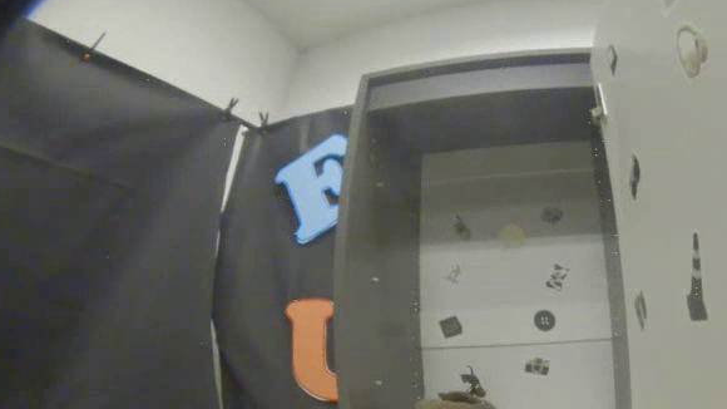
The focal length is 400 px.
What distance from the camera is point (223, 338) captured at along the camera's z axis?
1126 millimetres

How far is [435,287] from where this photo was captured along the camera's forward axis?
74.2 centimetres

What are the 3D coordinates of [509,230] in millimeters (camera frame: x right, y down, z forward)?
(275, 54, 729)

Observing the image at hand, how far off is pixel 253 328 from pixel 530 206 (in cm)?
83.6

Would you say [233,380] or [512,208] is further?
[233,380]

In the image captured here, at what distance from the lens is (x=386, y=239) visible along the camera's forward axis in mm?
674

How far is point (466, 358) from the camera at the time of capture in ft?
2.16

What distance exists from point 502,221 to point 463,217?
0.08 metres

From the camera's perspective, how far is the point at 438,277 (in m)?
0.75

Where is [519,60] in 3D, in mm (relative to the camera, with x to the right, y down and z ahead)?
(229, -284, 600)

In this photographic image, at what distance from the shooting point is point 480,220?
76.3 cm

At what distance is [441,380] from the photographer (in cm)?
66.1

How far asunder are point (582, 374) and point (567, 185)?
420 mm

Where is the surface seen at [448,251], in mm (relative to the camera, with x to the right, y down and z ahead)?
(163, 104, 763)

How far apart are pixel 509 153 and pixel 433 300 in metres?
0.38

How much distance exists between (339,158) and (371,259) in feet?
2.30

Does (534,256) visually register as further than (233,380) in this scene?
No

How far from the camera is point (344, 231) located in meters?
0.57

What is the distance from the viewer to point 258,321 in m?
1.09

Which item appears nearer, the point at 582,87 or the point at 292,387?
the point at 582,87

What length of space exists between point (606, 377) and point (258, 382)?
906 mm
